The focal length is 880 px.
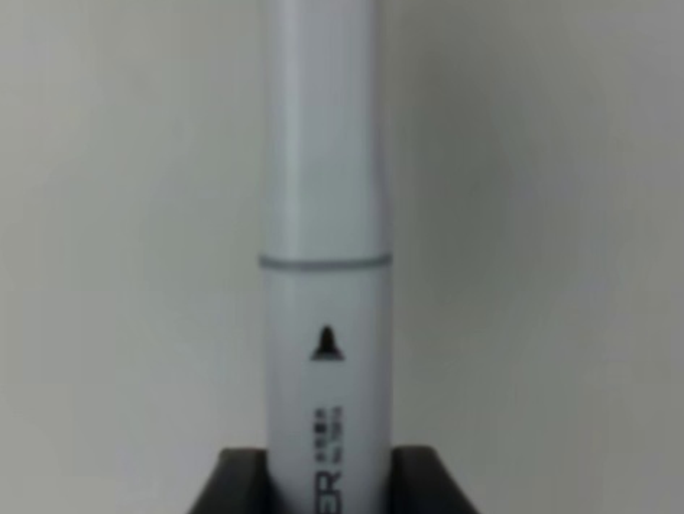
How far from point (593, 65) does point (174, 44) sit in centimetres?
7.1

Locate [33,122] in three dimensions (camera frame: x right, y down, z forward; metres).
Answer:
(-0.053, -0.023, 0.151)

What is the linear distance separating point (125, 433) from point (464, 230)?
0.08 m

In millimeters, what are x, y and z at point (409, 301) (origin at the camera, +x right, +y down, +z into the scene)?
(13, 9, 168)

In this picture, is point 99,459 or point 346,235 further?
point 99,459

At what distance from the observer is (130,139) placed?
15.4 centimetres

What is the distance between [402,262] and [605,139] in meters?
0.04

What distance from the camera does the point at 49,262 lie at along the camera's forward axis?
16.0 cm

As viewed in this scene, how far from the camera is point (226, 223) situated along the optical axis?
162 millimetres

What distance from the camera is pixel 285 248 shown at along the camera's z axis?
99 mm

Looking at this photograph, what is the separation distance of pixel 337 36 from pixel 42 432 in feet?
0.37

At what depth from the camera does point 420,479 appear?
0.10 m

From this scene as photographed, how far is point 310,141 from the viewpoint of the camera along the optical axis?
0.10 meters

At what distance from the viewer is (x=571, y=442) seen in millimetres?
182

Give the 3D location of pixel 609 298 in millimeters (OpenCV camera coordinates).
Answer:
(50, 8, 170)

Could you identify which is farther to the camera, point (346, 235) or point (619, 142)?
point (619, 142)

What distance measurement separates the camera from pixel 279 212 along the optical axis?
9.9 centimetres

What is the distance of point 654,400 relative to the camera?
17.9 centimetres

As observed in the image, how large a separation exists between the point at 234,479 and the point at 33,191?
0.08 meters

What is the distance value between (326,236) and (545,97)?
7.1 centimetres
